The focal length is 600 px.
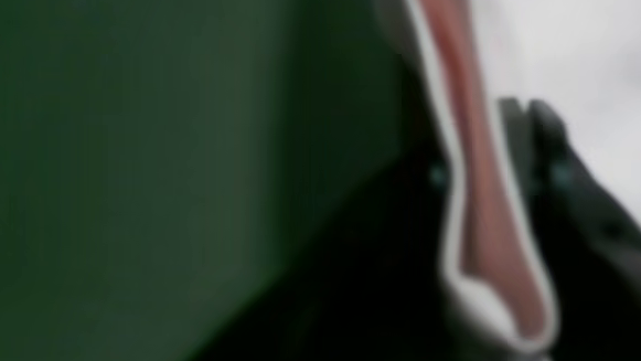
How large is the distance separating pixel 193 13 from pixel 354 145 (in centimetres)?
4.5

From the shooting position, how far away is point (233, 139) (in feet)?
0.482

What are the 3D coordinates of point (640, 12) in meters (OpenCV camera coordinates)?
(0.074, -0.040, 0.127)

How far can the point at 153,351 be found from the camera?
154 mm

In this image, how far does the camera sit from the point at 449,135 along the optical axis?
0.332 feet

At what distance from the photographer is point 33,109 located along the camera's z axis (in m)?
0.149

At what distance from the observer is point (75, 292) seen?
0.153m

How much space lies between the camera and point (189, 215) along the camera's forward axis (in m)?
0.149

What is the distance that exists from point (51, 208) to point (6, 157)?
0.045 ft

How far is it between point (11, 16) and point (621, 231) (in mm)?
132

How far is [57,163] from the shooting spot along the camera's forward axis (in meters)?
0.149

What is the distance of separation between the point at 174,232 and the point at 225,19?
49mm

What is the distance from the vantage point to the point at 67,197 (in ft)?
0.493

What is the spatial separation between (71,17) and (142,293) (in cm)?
6.2

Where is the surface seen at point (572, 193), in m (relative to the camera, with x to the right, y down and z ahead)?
(0.037, 0.002, 0.084)

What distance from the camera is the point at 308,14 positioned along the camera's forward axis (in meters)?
0.143

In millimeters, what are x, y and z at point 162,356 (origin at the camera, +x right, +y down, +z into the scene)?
(-34, 41, 154)

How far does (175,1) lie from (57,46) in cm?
2.6
